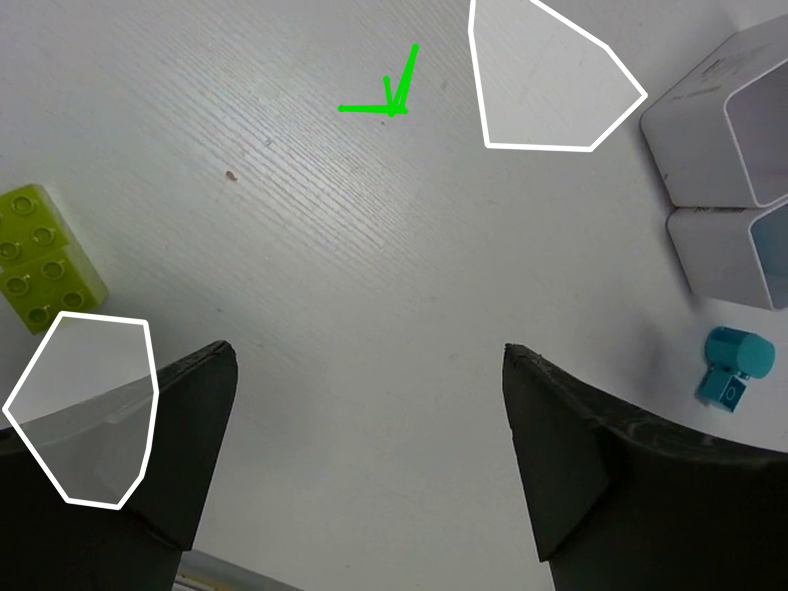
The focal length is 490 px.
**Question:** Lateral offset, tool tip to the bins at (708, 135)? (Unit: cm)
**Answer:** 24.0 cm to the right

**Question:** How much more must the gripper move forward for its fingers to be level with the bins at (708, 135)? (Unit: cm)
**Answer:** 23.5 cm

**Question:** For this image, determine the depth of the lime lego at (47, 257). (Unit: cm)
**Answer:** 22.0 cm

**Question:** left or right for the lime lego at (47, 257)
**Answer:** left

